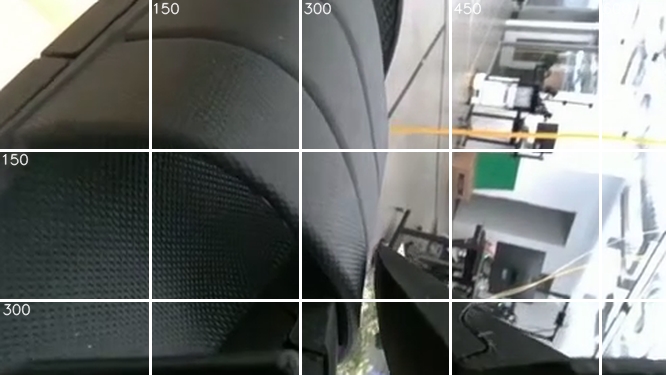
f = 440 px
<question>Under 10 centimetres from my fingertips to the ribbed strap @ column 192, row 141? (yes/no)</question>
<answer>Yes.</answer>
